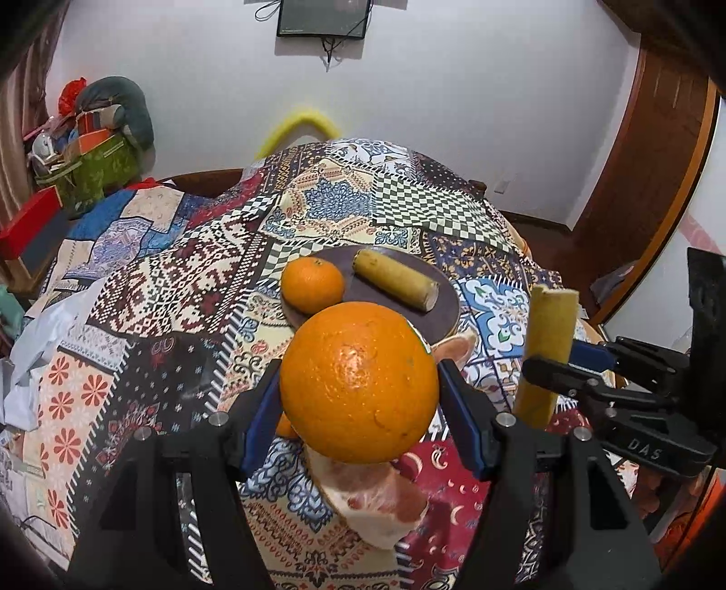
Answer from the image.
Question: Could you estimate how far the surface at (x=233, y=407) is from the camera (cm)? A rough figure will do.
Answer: 8

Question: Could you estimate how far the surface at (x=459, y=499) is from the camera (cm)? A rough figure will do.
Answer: 16

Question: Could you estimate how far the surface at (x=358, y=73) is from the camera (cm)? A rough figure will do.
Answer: 104

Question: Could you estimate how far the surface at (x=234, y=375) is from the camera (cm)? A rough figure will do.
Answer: 21

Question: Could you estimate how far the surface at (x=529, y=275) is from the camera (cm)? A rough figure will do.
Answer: 40

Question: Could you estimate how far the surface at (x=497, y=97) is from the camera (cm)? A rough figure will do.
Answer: 115

